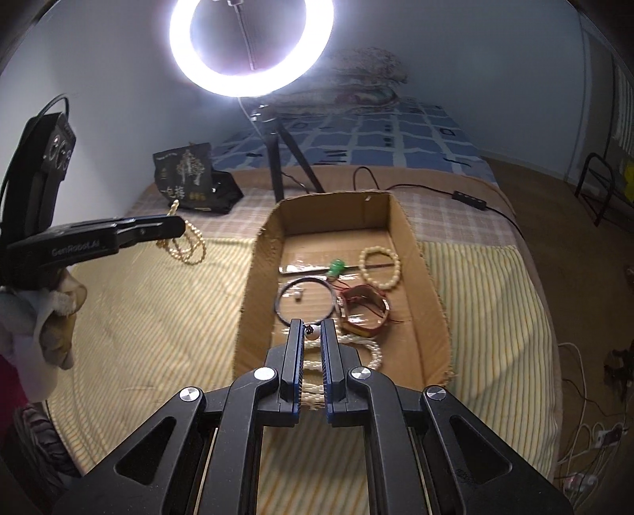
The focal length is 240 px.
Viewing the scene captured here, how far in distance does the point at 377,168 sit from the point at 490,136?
1.347m

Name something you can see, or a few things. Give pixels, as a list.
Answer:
- dark hoop [303, 301]

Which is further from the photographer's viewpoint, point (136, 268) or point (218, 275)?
point (136, 268)

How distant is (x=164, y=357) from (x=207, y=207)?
0.311 m

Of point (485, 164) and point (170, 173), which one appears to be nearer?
point (170, 173)

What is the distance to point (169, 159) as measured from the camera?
1.458 ft

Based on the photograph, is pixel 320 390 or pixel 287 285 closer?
pixel 320 390

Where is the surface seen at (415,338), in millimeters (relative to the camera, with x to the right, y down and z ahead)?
(106, 77, 226)

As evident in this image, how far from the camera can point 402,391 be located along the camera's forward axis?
72mm

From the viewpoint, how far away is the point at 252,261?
10.18 inches

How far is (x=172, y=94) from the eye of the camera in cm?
62.3

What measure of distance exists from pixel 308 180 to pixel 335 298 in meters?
0.312

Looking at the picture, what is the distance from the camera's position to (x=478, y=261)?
276mm

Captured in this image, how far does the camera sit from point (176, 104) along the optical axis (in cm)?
65.9

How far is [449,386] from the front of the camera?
0.188 meters

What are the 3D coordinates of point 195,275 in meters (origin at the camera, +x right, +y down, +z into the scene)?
(-0.179, 0.019, 0.348)

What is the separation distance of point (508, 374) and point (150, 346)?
0.438 meters

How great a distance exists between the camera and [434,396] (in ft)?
0.204
